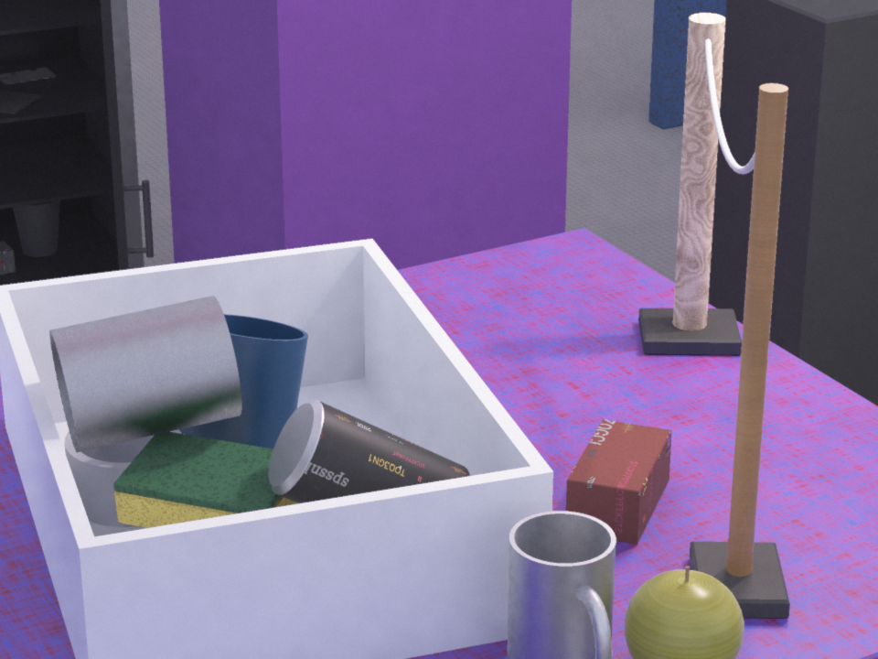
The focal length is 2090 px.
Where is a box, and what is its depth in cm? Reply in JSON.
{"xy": [621, 477], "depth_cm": 147.1}
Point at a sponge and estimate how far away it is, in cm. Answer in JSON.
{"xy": [194, 481], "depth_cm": 136.8}
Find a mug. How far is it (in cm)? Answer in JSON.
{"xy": [146, 372], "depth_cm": 137.0}
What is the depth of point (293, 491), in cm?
133.1
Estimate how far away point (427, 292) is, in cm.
186.3
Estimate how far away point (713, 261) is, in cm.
299.0
